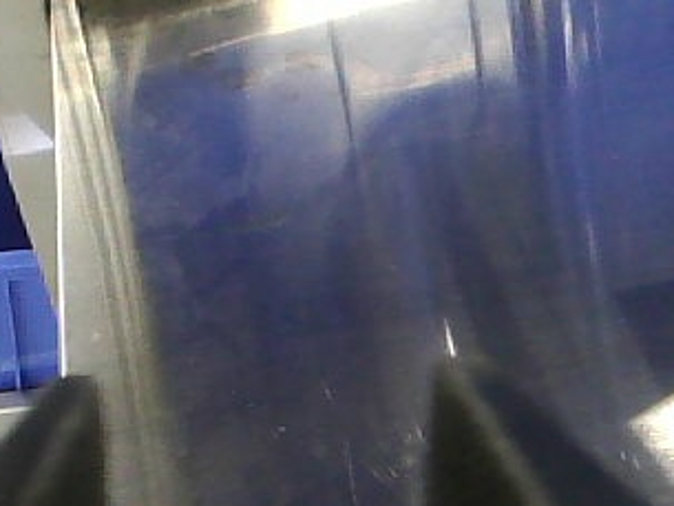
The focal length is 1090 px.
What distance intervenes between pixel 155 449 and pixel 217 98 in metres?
0.19

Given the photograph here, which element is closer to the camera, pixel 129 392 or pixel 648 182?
pixel 129 392

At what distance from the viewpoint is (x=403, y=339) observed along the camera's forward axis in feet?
1.31

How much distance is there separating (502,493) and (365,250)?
32.9 cm

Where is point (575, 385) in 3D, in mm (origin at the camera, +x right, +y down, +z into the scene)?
(81, 45, 386)

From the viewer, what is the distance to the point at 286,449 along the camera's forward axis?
36.8 cm

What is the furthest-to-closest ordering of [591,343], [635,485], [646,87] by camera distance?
[646,87] > [591,343] > [635,485]

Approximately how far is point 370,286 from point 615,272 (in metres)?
0.09

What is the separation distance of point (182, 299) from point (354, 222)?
0.253 ft

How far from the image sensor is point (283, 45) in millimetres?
523

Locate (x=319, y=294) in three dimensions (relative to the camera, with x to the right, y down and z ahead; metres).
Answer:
(-0.007, 0.016, 0.416)

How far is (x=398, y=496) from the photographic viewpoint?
35.6cm

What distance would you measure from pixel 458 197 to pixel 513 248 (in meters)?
0.03

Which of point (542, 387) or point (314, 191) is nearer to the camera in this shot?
point (542, 387)

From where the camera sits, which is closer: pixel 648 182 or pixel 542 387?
pixel 542 387

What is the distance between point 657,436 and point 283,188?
0.570 ft

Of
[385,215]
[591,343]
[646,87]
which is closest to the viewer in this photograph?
[591,343]

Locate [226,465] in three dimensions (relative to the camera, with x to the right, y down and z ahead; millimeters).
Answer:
(-36, 69, 364)

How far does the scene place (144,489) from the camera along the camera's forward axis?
0.36 metres

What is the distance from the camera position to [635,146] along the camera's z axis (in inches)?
18.38

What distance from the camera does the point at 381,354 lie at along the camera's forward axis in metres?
0.40

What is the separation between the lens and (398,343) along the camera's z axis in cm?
39.9

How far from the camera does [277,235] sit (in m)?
0.44
